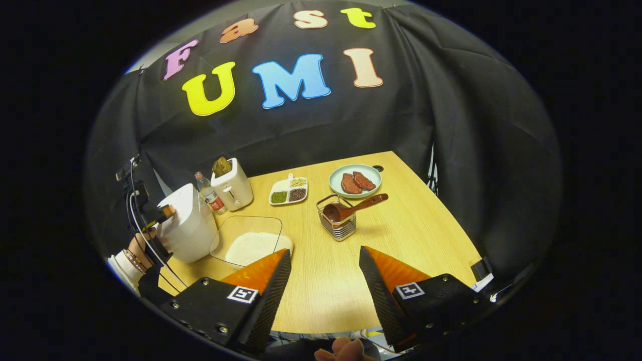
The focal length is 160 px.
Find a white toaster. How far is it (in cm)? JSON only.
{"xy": [232, 187], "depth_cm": 54.4}
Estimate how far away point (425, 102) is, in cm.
60.2
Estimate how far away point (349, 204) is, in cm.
41.0
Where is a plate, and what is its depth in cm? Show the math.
Pixel: (366, 169)
Edge pixels: (328, 181), (381, 181)
Apparent span = 381 - 328 = 53 px
Physical span ≈ 20.4 cm
Distance from the camera = focal length · physical span / apparent span = 160 · 20.4 / 53 = 61.6 cm
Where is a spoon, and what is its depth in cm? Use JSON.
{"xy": [337, 212], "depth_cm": 40.6}
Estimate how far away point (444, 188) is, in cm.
68.2
